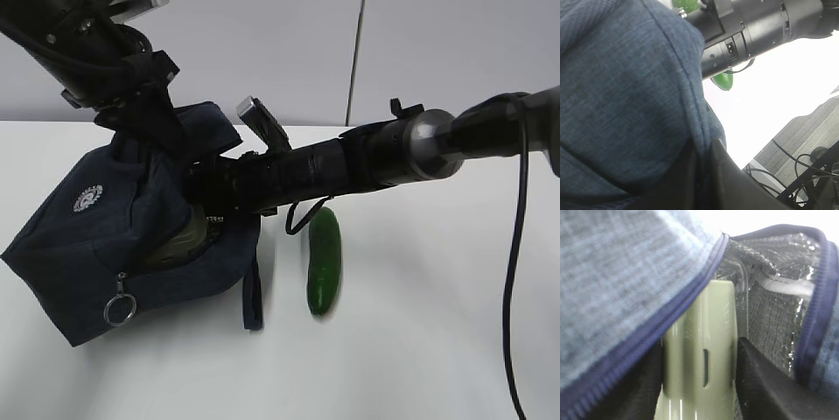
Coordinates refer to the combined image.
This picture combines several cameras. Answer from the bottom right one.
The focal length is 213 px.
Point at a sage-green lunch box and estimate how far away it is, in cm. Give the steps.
Position in the image: (699, 354)
Edge pixels: (664, 349), (736, 351)
Span in the image = √((736 - 664)² + (351 - 349)²) = 72 px
True span ≈ 3.5 cm
Distance = focal length × true span / span in the image = 213 × 3.5 / 72 = 10.4 cm
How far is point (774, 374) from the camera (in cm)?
8.1
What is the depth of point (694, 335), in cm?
9.5
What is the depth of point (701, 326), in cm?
9.4
